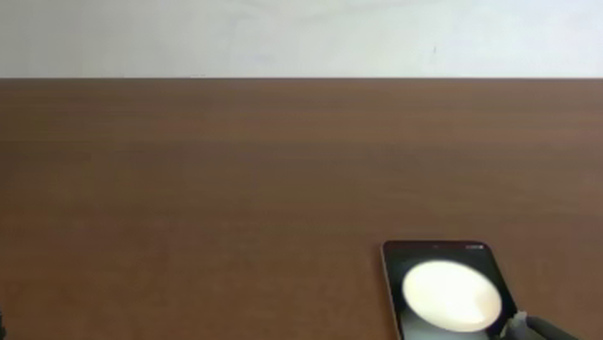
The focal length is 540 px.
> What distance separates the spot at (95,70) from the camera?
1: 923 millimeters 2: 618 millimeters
2
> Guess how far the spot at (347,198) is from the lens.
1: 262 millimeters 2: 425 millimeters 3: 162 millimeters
2
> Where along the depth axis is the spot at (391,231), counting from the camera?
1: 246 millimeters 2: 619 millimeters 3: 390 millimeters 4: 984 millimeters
3
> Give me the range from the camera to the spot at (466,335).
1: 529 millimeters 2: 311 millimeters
2
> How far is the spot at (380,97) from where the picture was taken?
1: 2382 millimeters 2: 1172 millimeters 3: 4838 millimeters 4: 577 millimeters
4
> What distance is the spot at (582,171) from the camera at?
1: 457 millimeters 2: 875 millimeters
1
